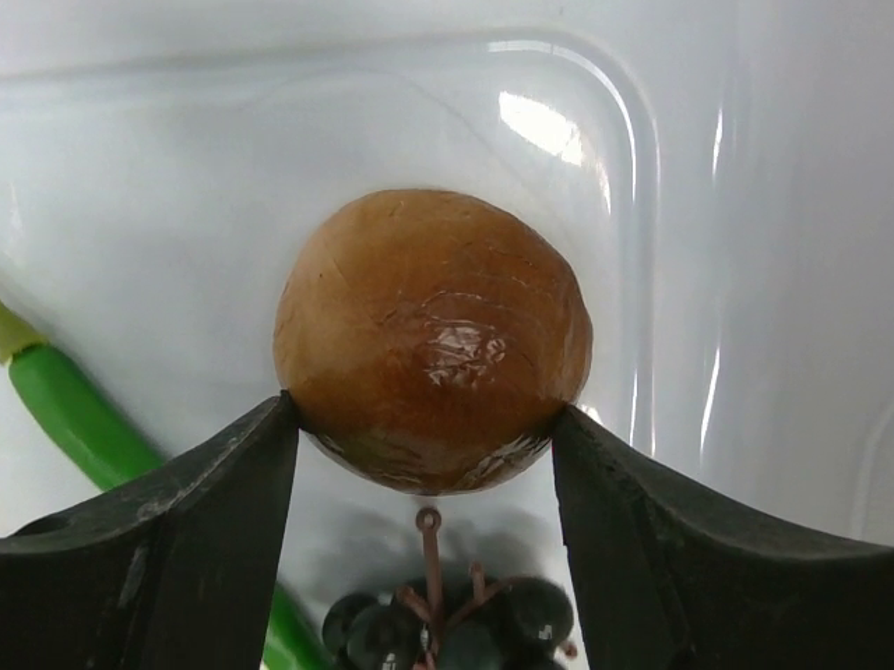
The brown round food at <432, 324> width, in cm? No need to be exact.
7

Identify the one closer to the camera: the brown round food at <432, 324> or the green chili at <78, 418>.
brown round food

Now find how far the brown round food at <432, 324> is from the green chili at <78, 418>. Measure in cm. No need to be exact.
10

